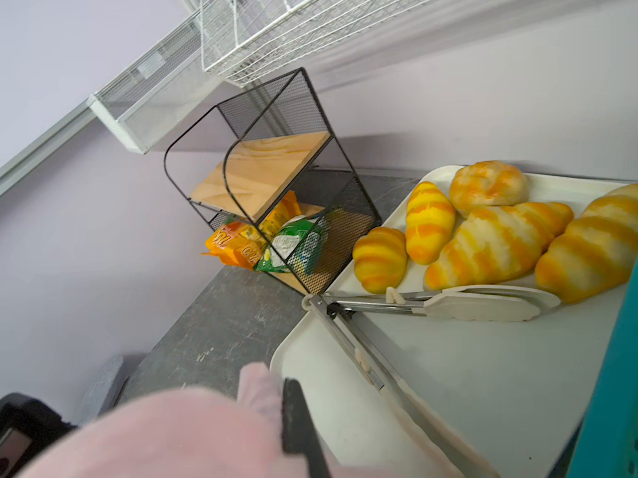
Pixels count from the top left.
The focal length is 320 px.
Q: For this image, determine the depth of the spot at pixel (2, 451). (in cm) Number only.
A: 10.5
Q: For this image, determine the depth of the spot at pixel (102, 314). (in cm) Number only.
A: 59.9
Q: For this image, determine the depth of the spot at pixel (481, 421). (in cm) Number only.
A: 29.5
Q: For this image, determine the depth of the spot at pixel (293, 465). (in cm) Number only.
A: 6.6
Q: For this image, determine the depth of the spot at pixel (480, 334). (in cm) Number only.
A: 33.8
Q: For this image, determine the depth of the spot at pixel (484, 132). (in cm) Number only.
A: 45.3
